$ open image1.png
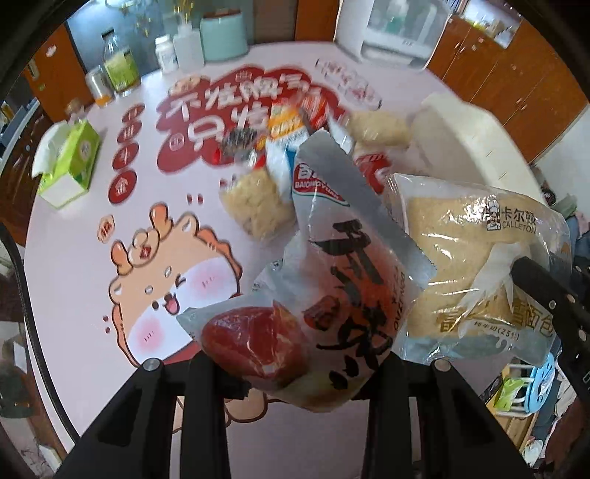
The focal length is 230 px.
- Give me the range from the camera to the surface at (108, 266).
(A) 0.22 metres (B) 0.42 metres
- A
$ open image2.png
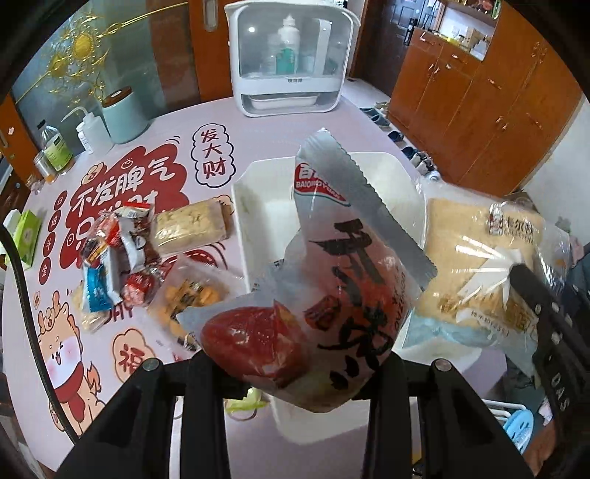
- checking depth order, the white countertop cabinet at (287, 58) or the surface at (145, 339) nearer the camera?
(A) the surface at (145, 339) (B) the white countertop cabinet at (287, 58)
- A
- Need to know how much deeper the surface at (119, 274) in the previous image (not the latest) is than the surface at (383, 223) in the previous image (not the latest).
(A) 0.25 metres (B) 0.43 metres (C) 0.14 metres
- C
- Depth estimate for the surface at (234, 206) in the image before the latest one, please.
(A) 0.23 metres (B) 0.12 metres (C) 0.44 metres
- A
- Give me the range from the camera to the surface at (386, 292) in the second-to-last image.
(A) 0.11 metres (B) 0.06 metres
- B
